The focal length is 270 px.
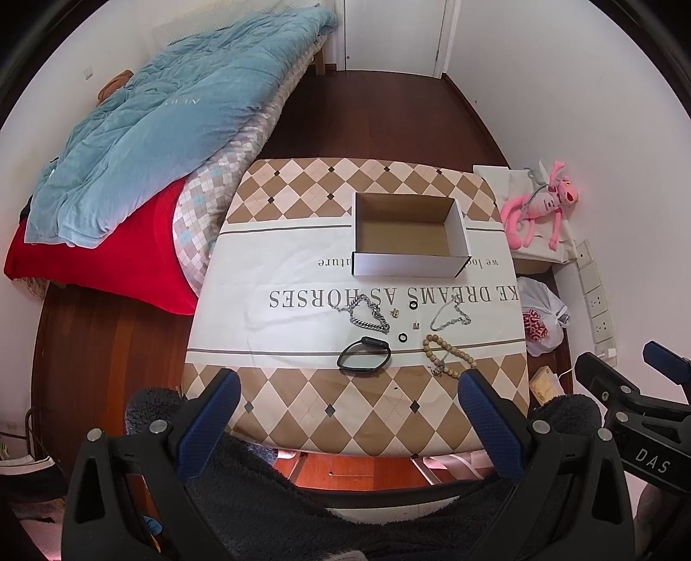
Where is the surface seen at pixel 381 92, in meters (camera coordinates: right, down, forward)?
(0.251, -1.457, 1.512)

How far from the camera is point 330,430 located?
335 millimetres

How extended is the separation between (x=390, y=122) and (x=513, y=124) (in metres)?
0.72

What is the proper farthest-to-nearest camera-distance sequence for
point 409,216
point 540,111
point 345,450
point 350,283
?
point 540,111 → point 409,216 → point 350,283 → point 345,450

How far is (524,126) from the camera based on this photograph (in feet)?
2.82

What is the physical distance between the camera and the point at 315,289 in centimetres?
42.1

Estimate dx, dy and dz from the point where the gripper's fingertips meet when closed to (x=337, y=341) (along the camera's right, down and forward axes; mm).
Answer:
(-14, 36, 257)

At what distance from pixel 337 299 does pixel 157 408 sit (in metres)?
0.36

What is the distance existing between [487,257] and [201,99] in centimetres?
73.1

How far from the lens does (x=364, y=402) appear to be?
35.2 cm

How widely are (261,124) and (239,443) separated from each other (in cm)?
79.1

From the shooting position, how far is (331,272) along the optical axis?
433 mm

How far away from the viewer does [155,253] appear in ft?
1.53

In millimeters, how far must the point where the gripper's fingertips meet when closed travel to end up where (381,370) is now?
256

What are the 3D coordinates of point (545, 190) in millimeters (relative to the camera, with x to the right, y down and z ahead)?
(730, -379, 720)

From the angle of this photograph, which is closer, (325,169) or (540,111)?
(325,169)

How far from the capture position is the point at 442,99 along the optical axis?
1.51m

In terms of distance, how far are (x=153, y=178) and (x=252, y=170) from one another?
23.3 centimetres

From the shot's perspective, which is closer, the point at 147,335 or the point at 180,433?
the point at 180,433

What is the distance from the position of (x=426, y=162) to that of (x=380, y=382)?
119.4cm

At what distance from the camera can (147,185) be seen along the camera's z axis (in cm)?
40.0

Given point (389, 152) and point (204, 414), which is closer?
point (204, 414)

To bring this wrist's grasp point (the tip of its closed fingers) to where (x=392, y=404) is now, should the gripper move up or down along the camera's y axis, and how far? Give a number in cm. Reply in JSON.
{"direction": "down", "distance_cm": 12.4}

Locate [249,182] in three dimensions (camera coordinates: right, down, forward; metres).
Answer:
(-0.215, -0.244, 0.522)

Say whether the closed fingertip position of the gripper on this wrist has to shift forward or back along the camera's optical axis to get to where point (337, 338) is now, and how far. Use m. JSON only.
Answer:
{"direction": "forward", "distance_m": 0.259}

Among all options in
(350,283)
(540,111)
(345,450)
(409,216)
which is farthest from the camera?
(540,111)

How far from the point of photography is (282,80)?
68.9cm
